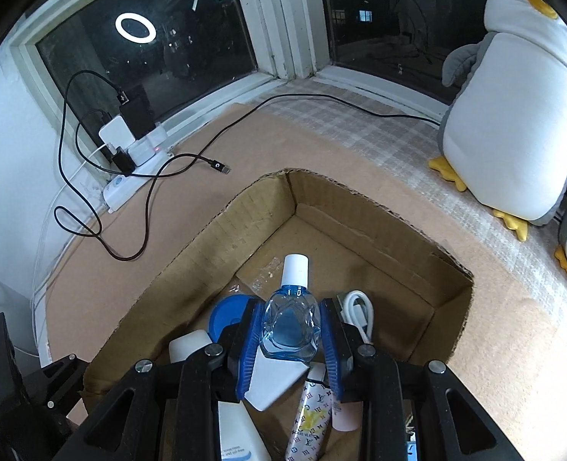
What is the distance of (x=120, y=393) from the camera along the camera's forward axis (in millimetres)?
45

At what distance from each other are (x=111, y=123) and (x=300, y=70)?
368mm

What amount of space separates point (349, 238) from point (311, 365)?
103 millimetres

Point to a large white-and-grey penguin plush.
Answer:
[517, 105]

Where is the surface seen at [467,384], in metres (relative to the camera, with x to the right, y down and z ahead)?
(0.147, 0.119, 0.113)

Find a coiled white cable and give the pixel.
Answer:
(359, 311)

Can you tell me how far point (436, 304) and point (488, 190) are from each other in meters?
0.142

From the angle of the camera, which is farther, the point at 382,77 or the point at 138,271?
the point at 382,77

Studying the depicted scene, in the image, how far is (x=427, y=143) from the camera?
0.263m

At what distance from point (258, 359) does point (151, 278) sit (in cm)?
15.6

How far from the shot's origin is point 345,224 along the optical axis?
184 mm

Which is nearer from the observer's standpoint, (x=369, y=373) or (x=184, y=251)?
(x=369, y=373)

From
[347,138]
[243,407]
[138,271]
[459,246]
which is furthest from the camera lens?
[347,138]

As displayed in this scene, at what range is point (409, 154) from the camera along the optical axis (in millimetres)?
255

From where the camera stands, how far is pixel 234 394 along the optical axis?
0.060 metres

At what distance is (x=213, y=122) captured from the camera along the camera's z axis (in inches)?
14.76

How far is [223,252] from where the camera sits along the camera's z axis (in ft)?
0.592

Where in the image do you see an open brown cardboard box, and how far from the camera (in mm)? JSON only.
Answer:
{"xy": [398, 246], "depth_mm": 149}

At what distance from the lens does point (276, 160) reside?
0.923ft

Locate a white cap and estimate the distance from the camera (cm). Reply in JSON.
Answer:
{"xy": [295, 271], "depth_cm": 11.9}

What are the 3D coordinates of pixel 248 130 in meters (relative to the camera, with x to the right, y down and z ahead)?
(-0.053, -0.152, 0.335)
